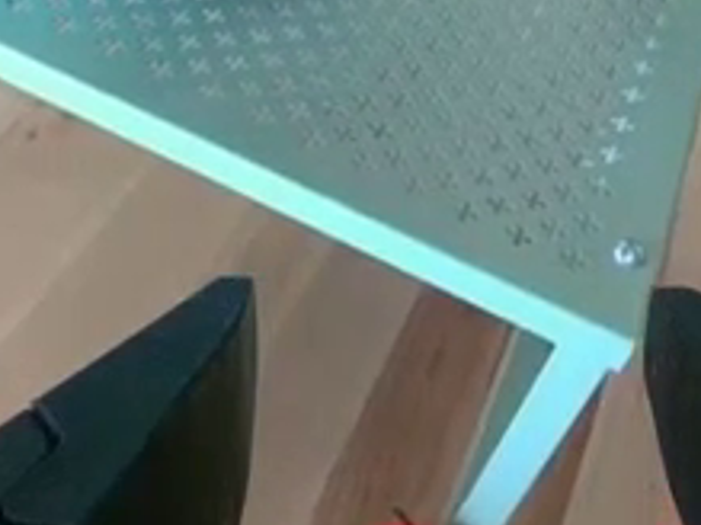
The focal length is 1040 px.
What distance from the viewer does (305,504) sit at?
390 millimetres

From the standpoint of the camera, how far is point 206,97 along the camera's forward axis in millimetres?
293

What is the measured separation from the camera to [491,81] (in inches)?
12.70

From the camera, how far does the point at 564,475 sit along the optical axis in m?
0.422

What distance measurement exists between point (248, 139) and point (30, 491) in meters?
0.226

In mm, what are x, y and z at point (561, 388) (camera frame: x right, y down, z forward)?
(59, 35, 296)

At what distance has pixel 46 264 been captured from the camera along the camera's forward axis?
0.430 meters

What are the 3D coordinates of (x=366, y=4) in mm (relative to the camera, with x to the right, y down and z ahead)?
(5, -85, 334)

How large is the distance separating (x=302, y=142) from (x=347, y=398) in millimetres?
159

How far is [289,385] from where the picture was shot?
41.9 cm

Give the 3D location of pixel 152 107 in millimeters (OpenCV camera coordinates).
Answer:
(-55, -43, 285)

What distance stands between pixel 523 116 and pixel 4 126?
262 mm

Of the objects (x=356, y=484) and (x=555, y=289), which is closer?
(x=555, y=289)

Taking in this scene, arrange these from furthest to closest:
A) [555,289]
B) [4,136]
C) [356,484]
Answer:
[4,136]
[356,484]
[555,289]

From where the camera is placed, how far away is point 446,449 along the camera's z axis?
0.417m

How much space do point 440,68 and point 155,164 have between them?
19.5cm

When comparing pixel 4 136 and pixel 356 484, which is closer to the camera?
pixel 356 484

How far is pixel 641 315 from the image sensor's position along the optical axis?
0.276 meters

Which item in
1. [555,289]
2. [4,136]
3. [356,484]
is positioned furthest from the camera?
[4,136]

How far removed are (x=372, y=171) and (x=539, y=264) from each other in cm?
5.2

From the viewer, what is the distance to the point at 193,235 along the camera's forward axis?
1.493ft

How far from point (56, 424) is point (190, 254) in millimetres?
377
